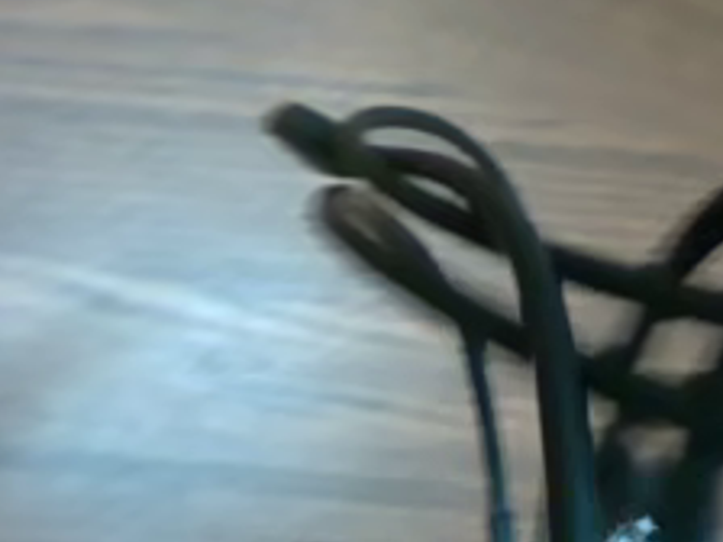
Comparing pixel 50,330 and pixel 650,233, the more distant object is pixel 650,233.
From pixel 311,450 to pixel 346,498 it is 2.7 centimeters.
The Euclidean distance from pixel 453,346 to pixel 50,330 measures 17.2 centimeters.
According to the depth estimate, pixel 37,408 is 44.6 centimeters from the camera.
